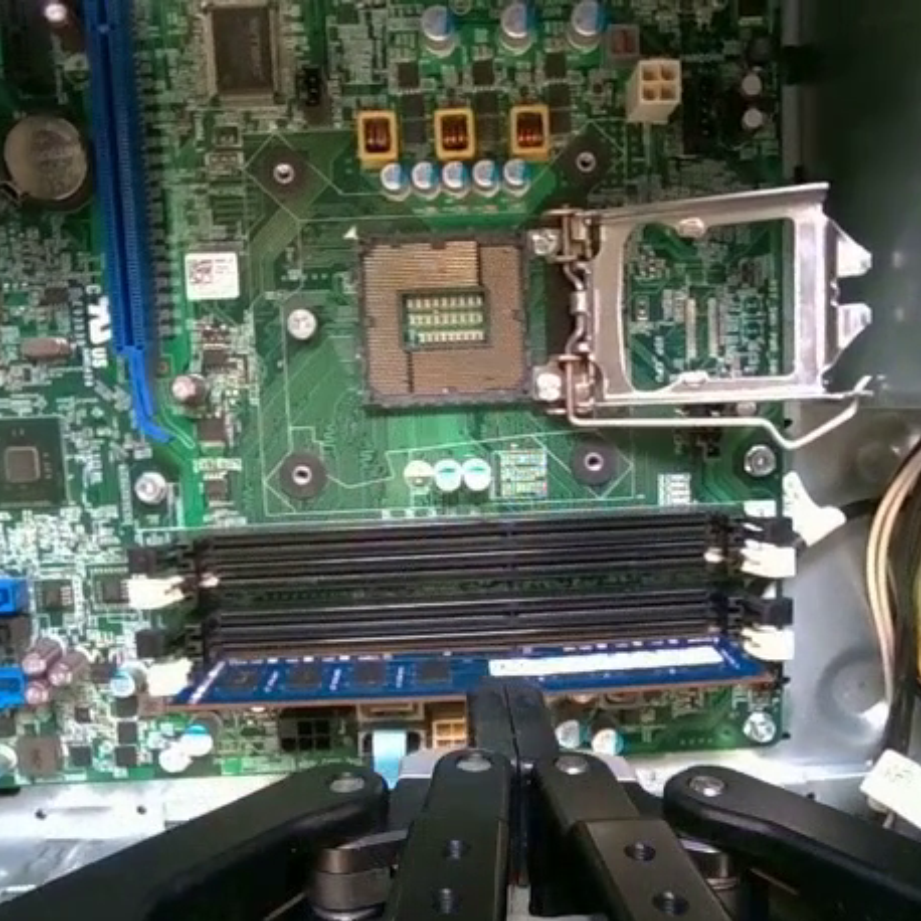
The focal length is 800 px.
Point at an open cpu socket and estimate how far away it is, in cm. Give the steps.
Location: (447, 320)
Opposite edges: (441, 235), (447, 400)
Span in pixels = √((447 - 441)² + (400 - 235)²) = 165 px
Real span ≈ 4.0 cm
Distance from the camera = focal length · real span / span in pixels = 800 · 4.0 / 165 = 19.4 cm
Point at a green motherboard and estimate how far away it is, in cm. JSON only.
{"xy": [47, 403], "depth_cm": 20.0}
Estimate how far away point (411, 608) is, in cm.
20.2
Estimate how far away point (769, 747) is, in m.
0.22
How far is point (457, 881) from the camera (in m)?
0.08
